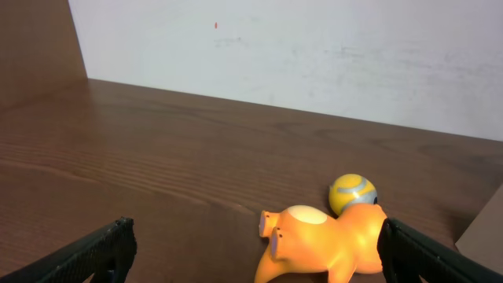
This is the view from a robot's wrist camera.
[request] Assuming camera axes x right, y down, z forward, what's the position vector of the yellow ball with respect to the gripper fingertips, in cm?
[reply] 11.9, 2.4, 20.4
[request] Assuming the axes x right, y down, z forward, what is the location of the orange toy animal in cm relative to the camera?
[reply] 5.6, 8.8, 22.0
